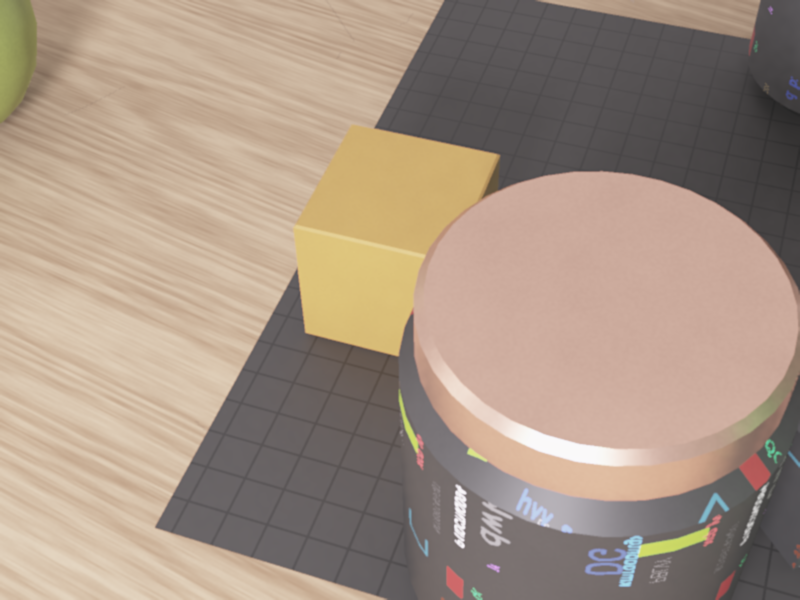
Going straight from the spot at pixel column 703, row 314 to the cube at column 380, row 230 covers 11 cm.
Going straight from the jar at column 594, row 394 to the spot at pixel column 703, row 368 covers 2 cm.
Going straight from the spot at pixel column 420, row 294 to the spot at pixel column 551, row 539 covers 5 cm.
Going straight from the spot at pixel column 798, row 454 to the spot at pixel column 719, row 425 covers 8 cm.
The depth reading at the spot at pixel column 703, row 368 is 22 cm.
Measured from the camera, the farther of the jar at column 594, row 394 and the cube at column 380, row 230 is the cube.
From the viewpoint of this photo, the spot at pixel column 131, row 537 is 30 cm away.
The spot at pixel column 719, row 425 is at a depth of 21 cm.
